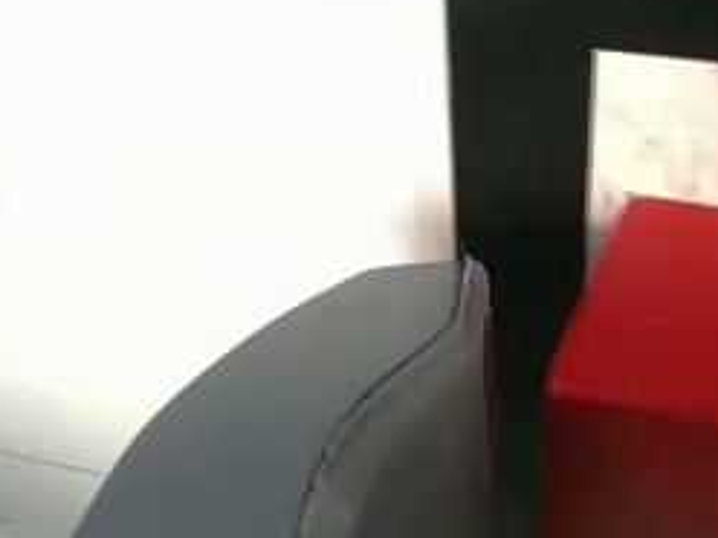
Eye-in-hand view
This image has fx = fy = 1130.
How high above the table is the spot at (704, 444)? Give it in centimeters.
roughly 3.8 cm

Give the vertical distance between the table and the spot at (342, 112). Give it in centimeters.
roughly 0.0 cm

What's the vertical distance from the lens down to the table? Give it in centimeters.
roughly 12.1 cm

